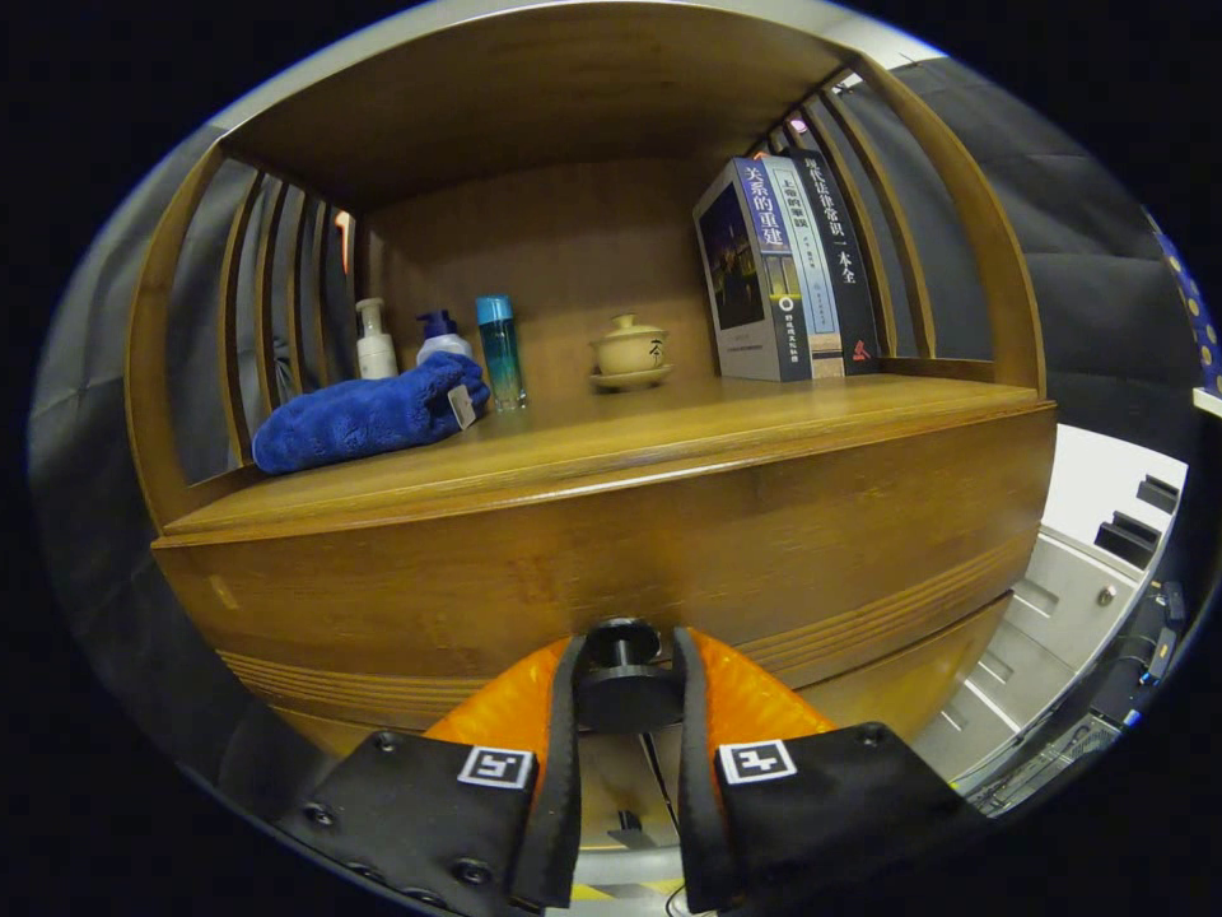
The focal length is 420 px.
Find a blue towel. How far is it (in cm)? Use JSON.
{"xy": [362, 418], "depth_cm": 24.4}
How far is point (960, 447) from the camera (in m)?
0.153
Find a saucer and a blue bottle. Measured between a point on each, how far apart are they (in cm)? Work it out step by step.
Saucer: at (628, 380), depth ≈ 41.9 cm
Blue bottle: at (498, 333), depth ≈ 43.5 cm
Offset in the image plane ≈ 16.6 cm
Depth offset = 43.5 − 41.9 = 1.6 cm
Total distance = √(offset in the image plane² + depth offset²) = √(16.6² + 1.6²) = 16.7 cm
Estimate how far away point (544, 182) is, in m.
0.416
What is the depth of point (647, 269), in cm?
47.0
